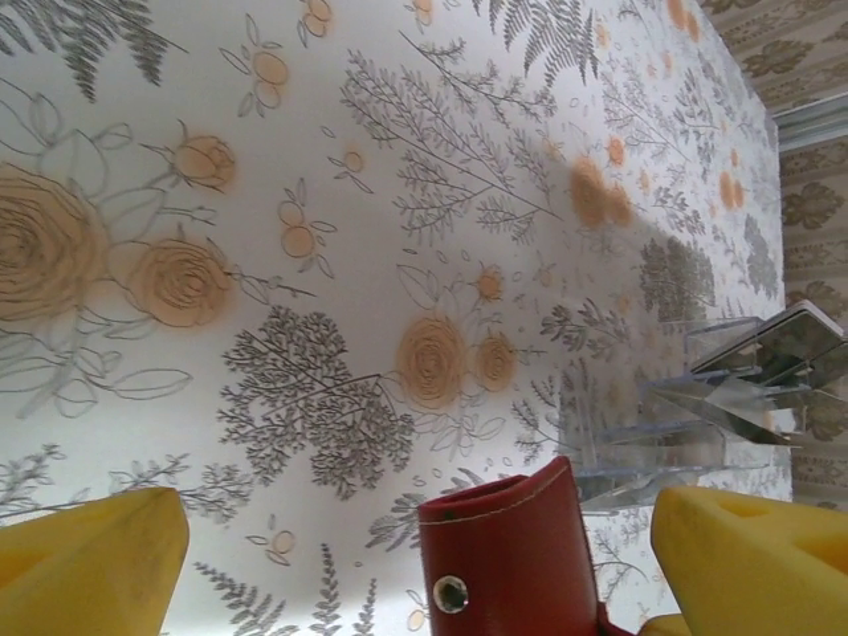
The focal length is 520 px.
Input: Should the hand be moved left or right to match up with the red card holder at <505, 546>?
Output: Right!
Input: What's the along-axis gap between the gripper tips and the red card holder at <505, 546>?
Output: Estimated 1.3 centimeters.
